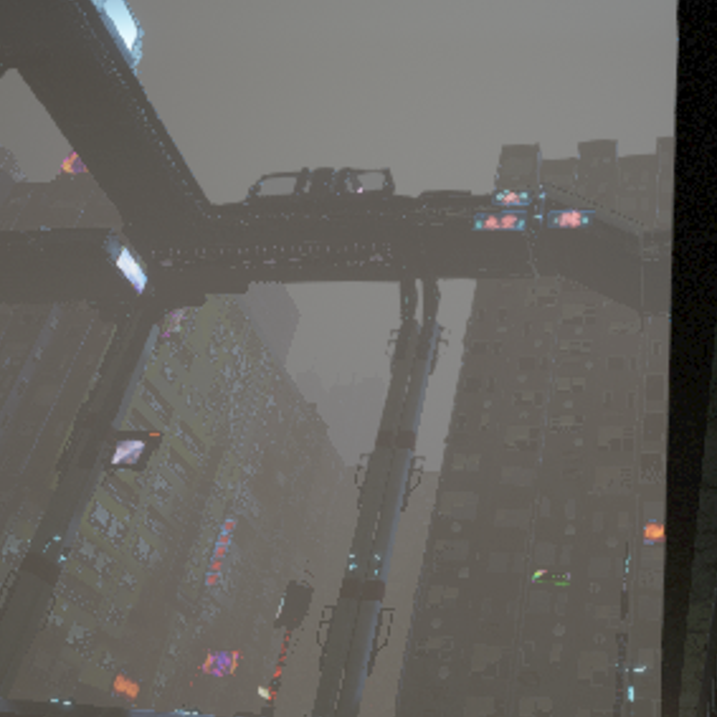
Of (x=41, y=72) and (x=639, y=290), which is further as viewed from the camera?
(x=41, y=72)

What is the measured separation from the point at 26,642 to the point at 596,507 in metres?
31.8

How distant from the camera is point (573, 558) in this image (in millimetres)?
42986

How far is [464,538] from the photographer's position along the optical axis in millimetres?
46051

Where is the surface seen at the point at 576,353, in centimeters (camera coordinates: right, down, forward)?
(1441, -34, 5235)

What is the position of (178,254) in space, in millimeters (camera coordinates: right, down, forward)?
(-9876, -5543, 53270)

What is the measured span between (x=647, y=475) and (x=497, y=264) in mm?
14954

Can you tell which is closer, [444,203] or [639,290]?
[639,290]

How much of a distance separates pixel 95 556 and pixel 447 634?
1377 inches

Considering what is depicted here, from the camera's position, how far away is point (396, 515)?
138 feet

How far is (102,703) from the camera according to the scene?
6417 centimetres

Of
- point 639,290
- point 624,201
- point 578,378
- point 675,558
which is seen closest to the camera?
point 675,558

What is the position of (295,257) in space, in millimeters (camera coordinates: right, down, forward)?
(-3072, -5427, 50783)

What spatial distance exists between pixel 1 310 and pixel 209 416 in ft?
61.4

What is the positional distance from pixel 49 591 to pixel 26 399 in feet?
77.1

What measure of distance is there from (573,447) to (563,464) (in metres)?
1.38

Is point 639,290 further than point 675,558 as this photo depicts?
Yes

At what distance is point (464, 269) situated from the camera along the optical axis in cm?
4895

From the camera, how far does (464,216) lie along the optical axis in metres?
46.1

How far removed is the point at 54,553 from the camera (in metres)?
47.2

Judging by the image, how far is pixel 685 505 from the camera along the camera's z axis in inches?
376

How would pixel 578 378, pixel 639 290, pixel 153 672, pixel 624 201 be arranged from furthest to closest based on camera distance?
pixel 153 672, pixel 624 201, pixel 578 378, pixel 639 290

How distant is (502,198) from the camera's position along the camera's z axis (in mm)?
44818
